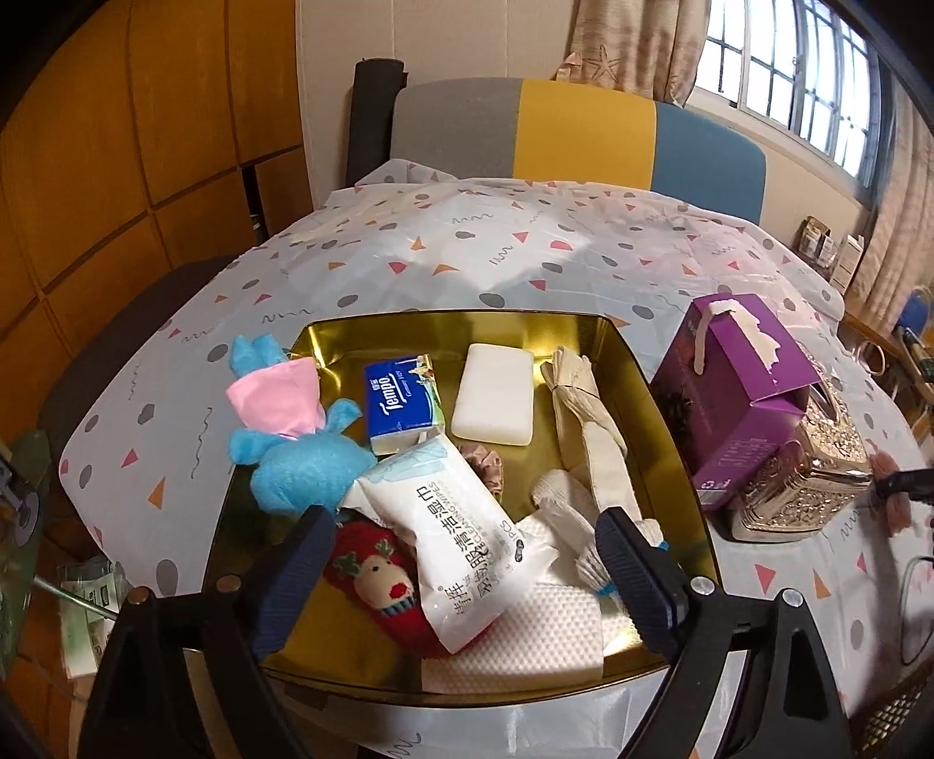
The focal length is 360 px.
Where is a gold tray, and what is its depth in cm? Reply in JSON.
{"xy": [636, 373], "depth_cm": 25.5}
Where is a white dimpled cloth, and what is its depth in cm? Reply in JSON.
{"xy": [525, 636], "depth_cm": 15.9}
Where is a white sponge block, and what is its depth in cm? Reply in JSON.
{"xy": [495, 394], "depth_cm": 27.2}
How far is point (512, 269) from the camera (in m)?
0.460
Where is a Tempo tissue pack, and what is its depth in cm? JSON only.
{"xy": [400, 403], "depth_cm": 25.3}
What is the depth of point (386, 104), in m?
0.816
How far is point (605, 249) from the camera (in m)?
0.569
